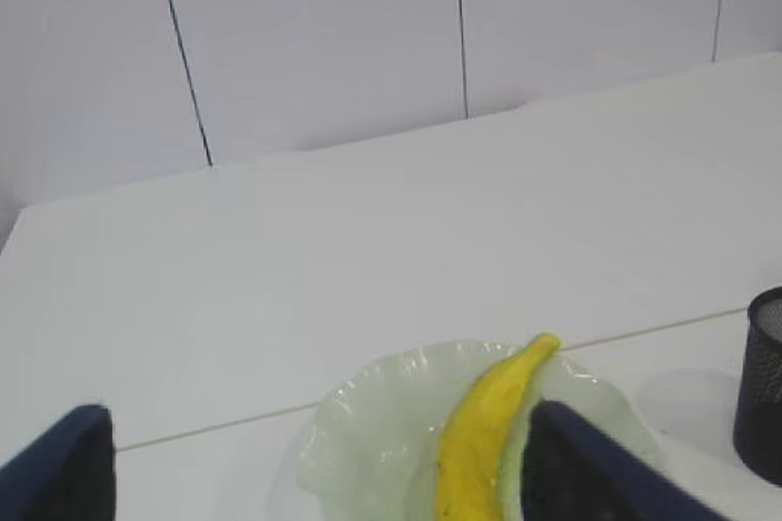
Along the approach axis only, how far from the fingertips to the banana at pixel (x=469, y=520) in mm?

233 millimeters

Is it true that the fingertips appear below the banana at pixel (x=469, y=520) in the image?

no

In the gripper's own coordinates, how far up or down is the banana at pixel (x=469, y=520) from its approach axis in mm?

209 millimeters down

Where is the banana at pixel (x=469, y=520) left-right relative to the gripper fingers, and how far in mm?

88 millimeters right

